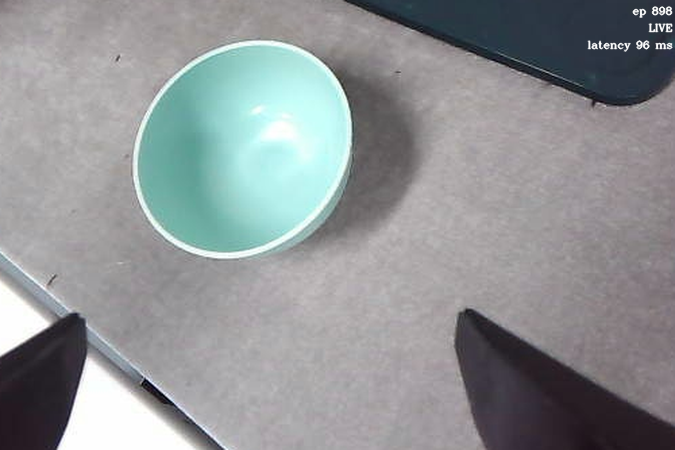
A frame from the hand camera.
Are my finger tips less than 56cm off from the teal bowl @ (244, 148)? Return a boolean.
True
